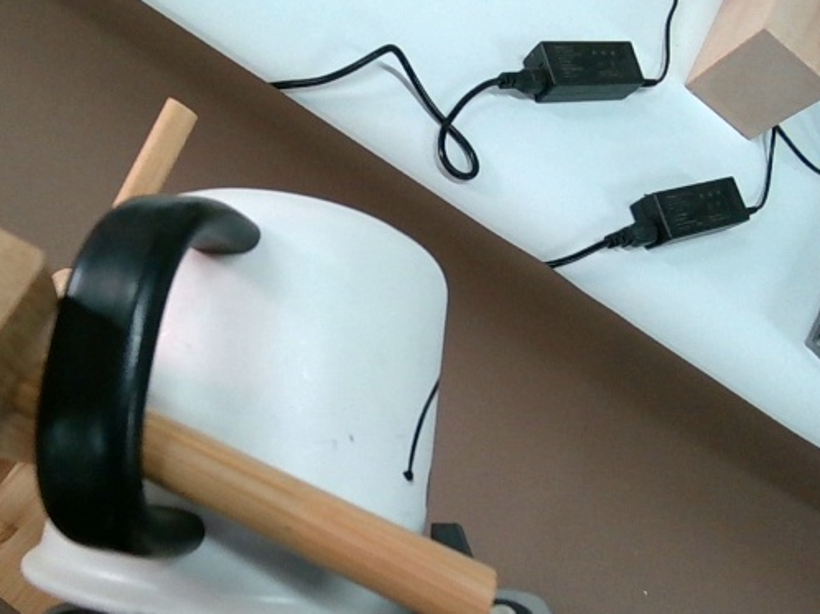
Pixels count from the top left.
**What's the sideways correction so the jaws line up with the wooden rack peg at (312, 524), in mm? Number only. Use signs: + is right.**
+5

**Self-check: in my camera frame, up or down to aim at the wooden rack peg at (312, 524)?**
up

